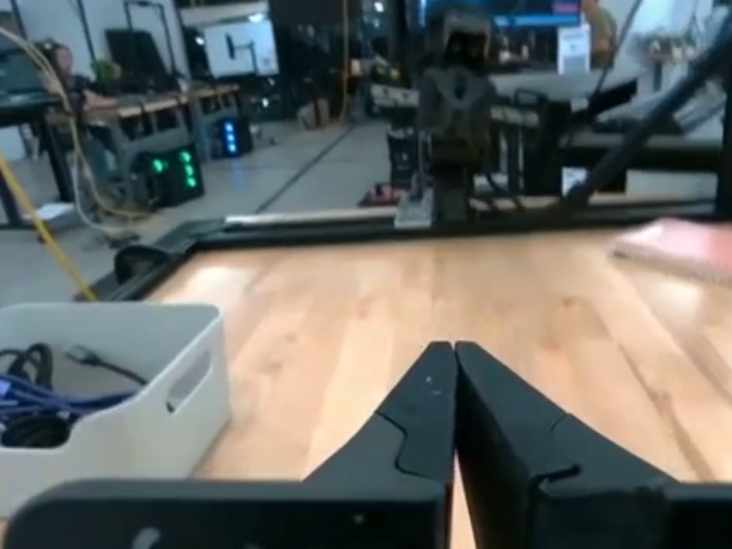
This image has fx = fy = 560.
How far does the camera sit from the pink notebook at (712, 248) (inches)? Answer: Around 23.7 inches
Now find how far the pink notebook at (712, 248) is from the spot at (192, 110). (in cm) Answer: Around 560.4 centimetres
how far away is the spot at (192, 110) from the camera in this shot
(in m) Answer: Around 5.553 metres
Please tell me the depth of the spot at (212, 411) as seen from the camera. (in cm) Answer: Around 39.0 centimetres
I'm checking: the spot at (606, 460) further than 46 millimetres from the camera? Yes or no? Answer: Yes
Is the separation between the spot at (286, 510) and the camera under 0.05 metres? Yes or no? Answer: Yes
